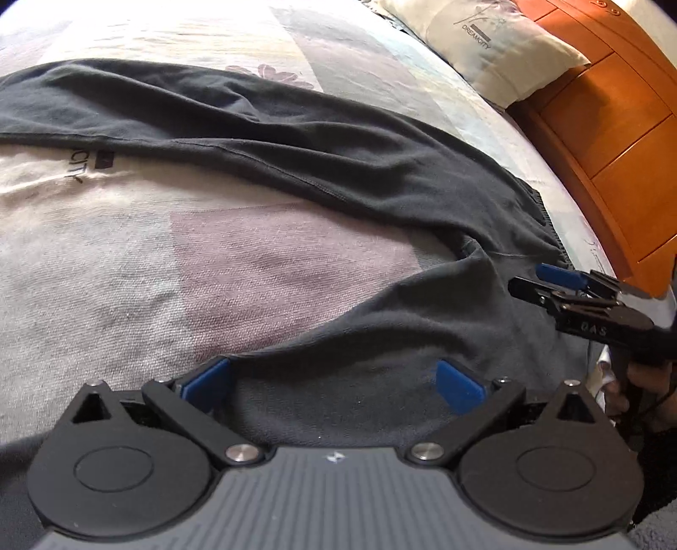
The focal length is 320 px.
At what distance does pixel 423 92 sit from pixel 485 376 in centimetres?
46.4

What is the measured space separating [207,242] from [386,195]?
14.7 centimetres

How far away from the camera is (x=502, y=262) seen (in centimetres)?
28.9

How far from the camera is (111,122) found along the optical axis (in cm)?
16.9

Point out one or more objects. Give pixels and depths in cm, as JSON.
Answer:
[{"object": "patterned bedsheet", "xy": [126, 253], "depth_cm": 14.7}]

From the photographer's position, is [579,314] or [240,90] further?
[240,90]

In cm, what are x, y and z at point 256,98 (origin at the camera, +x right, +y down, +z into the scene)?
(-7.1, -17.0, 24.4)

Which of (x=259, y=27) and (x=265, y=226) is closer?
(x=265, y=226)

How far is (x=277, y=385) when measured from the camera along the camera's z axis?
0.148m

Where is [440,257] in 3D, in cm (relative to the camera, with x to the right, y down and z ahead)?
(8.8, -2.5, 25.5)

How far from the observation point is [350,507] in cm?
4.5

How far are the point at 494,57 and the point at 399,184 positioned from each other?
71.2cm

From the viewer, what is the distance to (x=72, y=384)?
0.347 feet

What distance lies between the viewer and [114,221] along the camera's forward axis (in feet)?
0.493

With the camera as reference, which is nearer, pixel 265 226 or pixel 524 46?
pixel 265 226

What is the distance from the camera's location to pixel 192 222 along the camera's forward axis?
0.573ft

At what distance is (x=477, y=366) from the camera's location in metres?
0.214

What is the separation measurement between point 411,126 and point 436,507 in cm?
37.5
